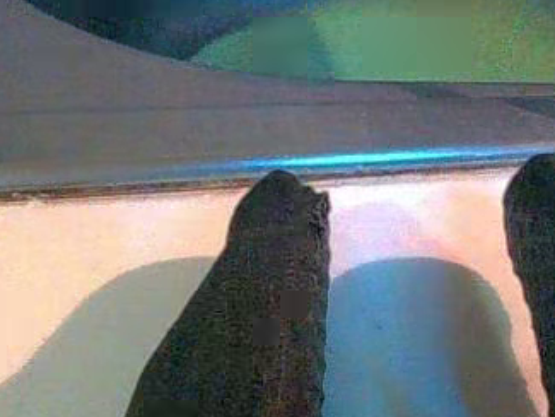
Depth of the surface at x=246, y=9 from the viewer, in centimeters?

47.8 cm.

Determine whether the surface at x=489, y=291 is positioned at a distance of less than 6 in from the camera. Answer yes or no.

Yes.

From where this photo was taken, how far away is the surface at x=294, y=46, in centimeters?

47.3 cm.

